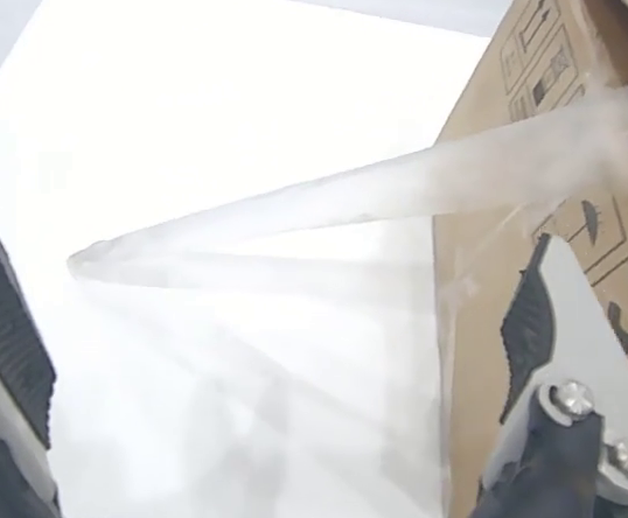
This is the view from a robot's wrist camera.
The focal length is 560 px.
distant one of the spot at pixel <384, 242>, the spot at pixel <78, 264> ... the spot at pixel <384, 242>
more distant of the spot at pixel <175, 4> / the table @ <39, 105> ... the spot at pixel <175, 4>
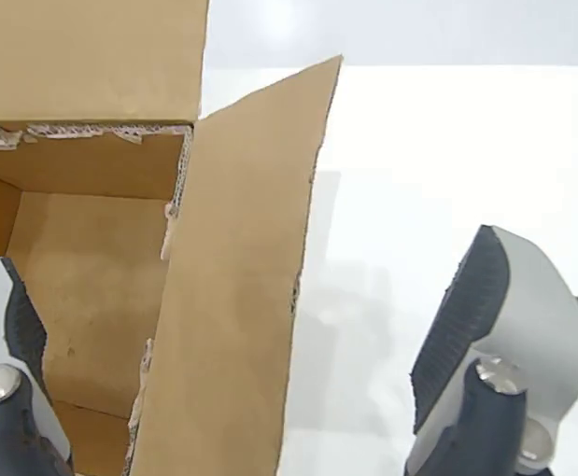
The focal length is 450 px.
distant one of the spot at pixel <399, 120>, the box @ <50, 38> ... the spot at pixel <399, 120>
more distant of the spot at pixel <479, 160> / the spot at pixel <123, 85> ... the spot at pixel <479, 160>
